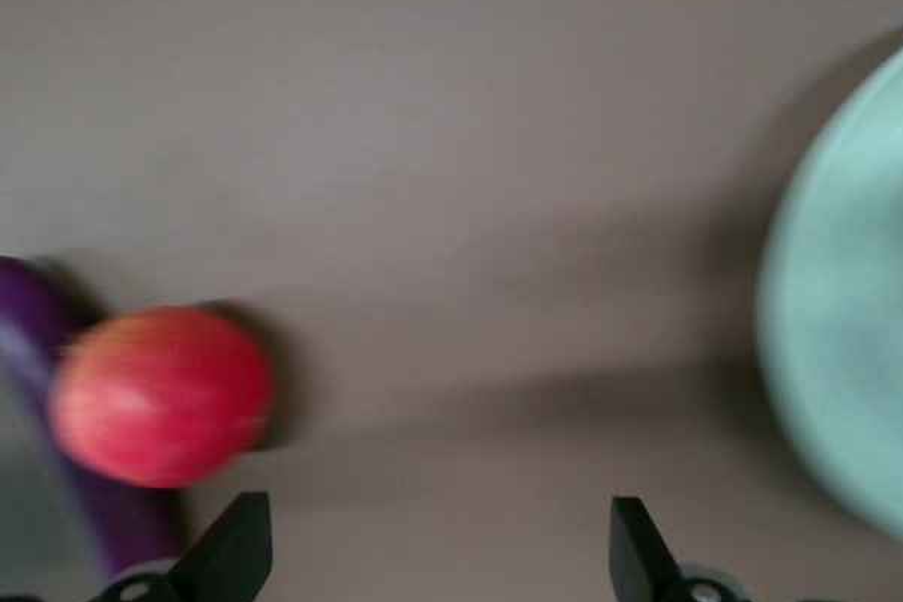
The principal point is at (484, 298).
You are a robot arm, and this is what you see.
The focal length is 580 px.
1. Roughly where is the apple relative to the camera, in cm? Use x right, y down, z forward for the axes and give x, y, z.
-12.7, 3.6, 22.7
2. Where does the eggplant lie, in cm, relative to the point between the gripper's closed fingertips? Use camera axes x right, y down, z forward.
-16.4, 5.4, 12.5
